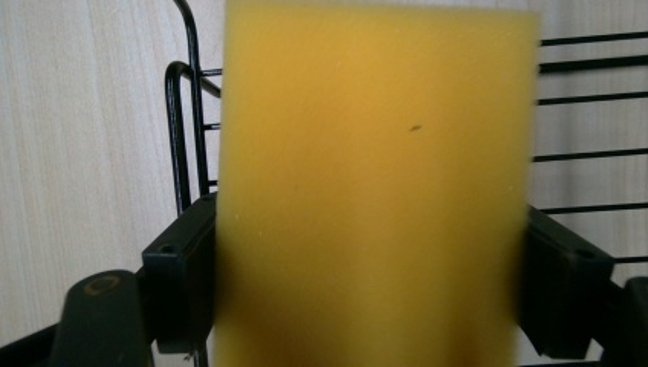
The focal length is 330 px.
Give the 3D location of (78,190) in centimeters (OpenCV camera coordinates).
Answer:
(-10.9, 0.3, 14.6)

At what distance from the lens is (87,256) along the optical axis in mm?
149

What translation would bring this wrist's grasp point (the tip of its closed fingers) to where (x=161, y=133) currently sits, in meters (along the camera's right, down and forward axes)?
(-0.079, -0.028, 0.031)

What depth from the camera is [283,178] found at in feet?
0.211

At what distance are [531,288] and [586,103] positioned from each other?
107 millimetres

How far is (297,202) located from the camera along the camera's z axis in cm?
6.5

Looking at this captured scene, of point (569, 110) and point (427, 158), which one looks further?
point (569, 110)

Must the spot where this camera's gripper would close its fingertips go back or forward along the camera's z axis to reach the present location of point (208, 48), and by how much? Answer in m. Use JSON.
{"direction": "forward", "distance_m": 0.028}

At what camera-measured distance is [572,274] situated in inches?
2.46

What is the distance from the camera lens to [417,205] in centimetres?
6.4

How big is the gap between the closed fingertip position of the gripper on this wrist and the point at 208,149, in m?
0.069

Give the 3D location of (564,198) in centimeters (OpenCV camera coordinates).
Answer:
(10.3, 0.6, 14.0)

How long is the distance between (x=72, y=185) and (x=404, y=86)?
0.502ft

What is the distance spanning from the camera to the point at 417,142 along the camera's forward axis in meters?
0.063

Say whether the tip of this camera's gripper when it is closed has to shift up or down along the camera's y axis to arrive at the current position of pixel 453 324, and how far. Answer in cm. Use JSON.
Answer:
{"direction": "down", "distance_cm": 2.3}

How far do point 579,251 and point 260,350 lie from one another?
0.220 feet

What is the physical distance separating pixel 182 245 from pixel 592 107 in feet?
0.536

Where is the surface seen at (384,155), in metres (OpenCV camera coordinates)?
(0.011, -0.005, 0.063)

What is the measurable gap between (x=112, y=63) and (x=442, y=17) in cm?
13.9

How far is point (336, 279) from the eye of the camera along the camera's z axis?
66 millimetres

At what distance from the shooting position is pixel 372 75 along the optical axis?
0.205ft

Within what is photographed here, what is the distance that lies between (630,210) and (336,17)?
0.511 feet

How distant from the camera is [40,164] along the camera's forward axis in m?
0.146

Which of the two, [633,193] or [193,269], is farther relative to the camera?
[633,193]

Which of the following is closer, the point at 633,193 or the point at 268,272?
the point at 268,272
